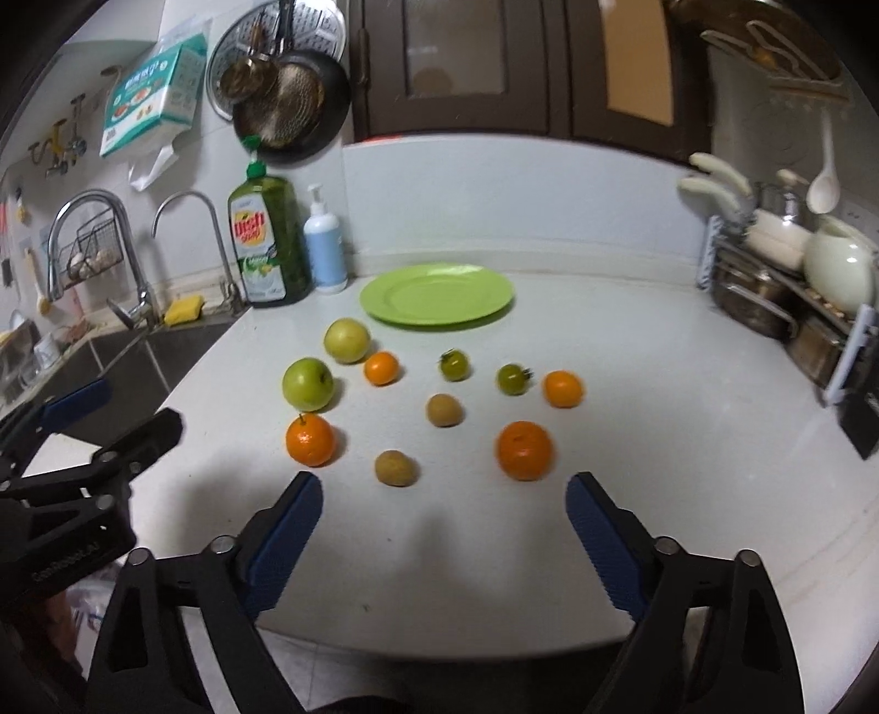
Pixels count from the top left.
<question>Suppose we store range-from-camera for the big orange at x=523, y=450 and the green dish soap bottle at x=263, y=214. Which gets the minimum of the two ranges, the green dish soap bottle at x=263, y=214 or the big orange at x=523, y=450?</question>
<answer>the big orange</answer>
<question>Suppose wrapping paper unrolled sideways across the frame reached the green dish soap bottle at x=263, y=214 first and the big orange at x=523, y=450 second. Which edge, left or right, did it start at?</question>
<answer>left</answer>
<question>In top-left-origin pixel coordinates, is the y of the big orange at x=523, y=450 minus the y of the green dish soap bottle at x=263, y=214 positive or negative?</question>
<answer>positive</answer>
<question>In this photo, which edge of the big orange at x=523, y=450 faces toward the green dish soap bottle at x=263, y=214: left or right?</question>
<answer>left</answer>
<question>Would a depth camera at this viewpoint give the green dish soap bottle at x=263, y=214 a greater depth reading than the big orange at x=523, y=450?</question>
<answer>yes</answer>
<question>If y counts upward from the bottom of the image, does max(y of the green dish soap bottle at x=263, y=214, y of the big orange at x=523, y=450) equal the y of the green dish soap bottle at x=263, y=214?</question>
<answer>yes</answer>
